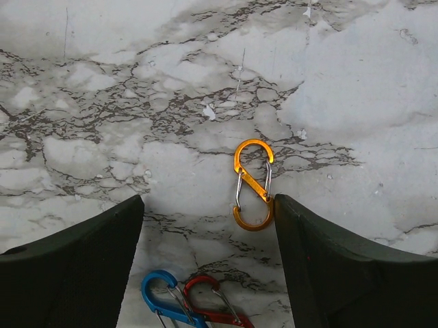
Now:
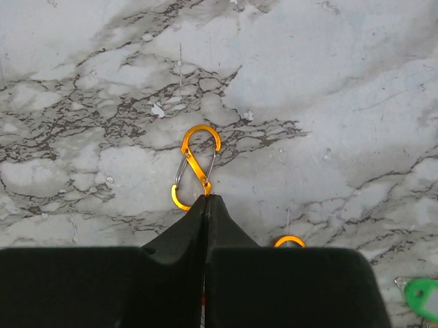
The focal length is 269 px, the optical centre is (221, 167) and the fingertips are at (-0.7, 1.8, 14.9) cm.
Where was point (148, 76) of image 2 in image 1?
[206, 76]
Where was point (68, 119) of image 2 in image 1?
[118, 105]
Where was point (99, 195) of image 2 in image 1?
[134, 187]
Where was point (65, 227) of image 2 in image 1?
[95, 212]
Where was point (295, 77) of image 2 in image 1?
[358, 103]
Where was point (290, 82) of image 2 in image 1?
[351, 107]
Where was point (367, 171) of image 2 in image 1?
[419, 216]
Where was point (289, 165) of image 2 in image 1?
[335, 193]
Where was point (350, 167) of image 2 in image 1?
[400, 208]
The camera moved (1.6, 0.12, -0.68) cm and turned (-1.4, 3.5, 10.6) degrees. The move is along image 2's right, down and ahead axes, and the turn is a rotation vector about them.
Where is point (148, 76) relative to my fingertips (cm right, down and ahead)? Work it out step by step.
Same point in image 1: (206, 76)
Lens distortion: small
With the camera's turn undone = (206, 76) rotated by (1.4, -3.5, -10.6) degrees = (172, 74)
Disparity in x = 172 - 148 = 24 px
Pixels from centre = 172 - 221 = -49 px
Depth = (focal length × move right - pixels from centre × move ahead) / disparity = (269 × 1.6 - (-49) × (-0.68)) / 24 = (430.4 - 33.32) / 24 = 397.08 / 24 = 16.5 cm
Right of the camera = (x - centre x) × depth / focal length = (148 - 221) × 16.5 / 269 = -4.5 cm
Down from the camera = (y - centre y) × depth / focal length = (76 - 167) × 16.5 / 269 = -5.6 cm
Offset = (right, down, depth) - fingertips = (-4.5, -5.6, 16.5) - (-0.7, 1.8, 14.9) = (-3.8, -7.4, 1.6) cm
Would the fingertips close on that exact spot? no
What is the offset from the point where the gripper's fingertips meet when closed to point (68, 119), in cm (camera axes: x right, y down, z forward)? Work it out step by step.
Same point in image 1: (118, 105)
Lens distortion: small, but there's too little parallax to triangulate reliably
Depth by eye ≈ 16.1 cm
Right of the camera = (x - centre x) × depth / focal length = (68 - 221) × 16.1 / 269 = -9.2 cm
Down from the camera = (y - centre y) × depth / focal length = (119 - 167) × 16.1 / 269 = -2.9 cm
Offset = (right, down, depth) - fingertips = (-9.2, -2.9, 16.1) - (-0.7, 1.8, 14.9) = (-8.5, -4.7, 1.2) cm
Would the fingertips close on that exact spot? no
